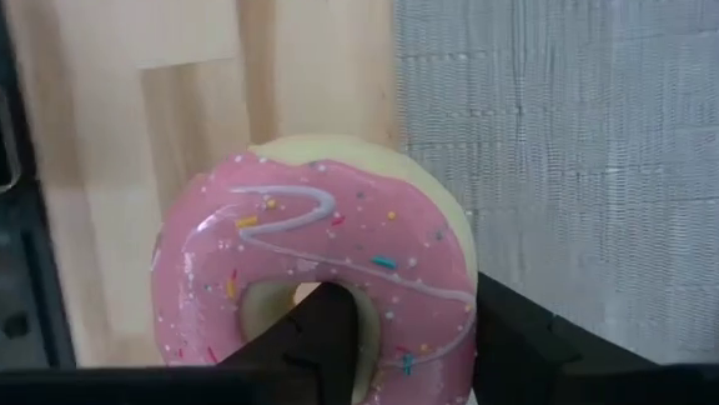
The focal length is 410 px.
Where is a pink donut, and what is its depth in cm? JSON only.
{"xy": [278, 224], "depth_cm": 8.1}
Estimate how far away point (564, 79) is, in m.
0.133
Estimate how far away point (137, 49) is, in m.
0.154
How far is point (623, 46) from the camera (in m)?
0.129
